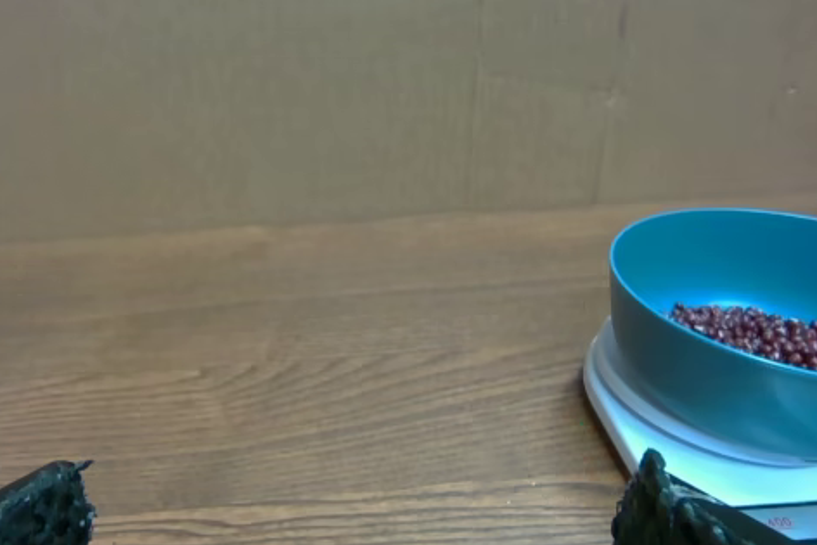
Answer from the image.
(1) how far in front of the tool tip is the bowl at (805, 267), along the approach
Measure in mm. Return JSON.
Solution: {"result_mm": 233}
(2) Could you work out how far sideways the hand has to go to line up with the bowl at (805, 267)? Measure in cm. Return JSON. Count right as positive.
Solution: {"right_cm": 26.2}
